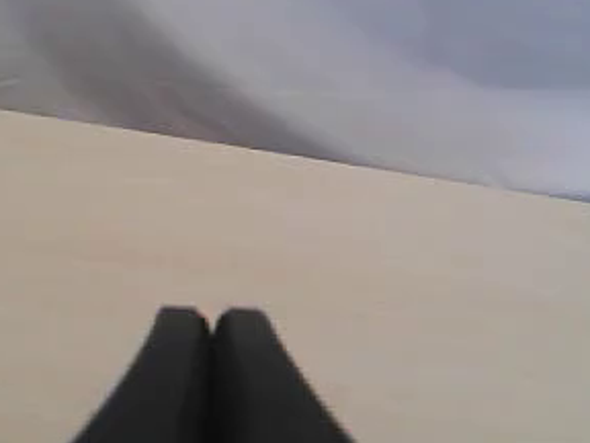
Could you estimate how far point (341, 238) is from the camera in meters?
0.633

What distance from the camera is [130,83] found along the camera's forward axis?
3.784 ft

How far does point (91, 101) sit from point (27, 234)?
2.067 ft

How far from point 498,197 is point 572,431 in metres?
0.252

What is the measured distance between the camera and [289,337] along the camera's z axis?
52.5 cm

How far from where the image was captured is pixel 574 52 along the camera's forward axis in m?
1.217

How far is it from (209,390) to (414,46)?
1.115 metres

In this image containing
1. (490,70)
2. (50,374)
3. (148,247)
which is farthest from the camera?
(490,70)

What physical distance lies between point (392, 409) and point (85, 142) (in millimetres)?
294

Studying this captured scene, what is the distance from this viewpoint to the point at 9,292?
1.655 ft

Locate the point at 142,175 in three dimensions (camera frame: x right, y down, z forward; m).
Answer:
(-0.099, -0.029, 0.649)

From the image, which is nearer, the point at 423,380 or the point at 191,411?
the point at 191,411

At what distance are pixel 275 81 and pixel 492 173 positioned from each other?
1.028 feet

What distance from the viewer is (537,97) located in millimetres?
1249

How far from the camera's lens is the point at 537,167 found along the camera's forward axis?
1308 mm

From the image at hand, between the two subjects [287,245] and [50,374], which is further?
[287,245]

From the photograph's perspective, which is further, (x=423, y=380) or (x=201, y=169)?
(x=201, y=169)

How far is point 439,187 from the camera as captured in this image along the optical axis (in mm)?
732

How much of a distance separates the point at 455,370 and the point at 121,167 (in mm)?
250

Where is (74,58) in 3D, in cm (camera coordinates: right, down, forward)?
(-25.0, -18.5, 112.4)

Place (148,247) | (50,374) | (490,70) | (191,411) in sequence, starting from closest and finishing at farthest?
(191,411) → (50,374) → (148,247) → (490,70)

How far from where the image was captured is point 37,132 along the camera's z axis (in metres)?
0.674

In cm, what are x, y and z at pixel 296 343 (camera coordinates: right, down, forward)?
(0.0, 6.1, 52.3)
